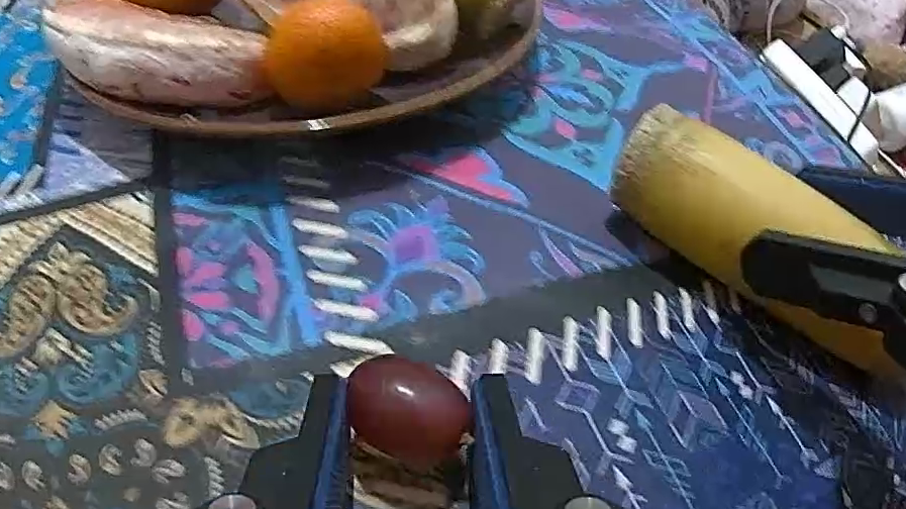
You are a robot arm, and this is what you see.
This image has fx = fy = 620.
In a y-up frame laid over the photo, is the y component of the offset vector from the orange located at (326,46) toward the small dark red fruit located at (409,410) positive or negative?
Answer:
Negative.
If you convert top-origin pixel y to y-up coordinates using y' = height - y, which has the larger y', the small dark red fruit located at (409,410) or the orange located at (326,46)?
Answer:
The orange.
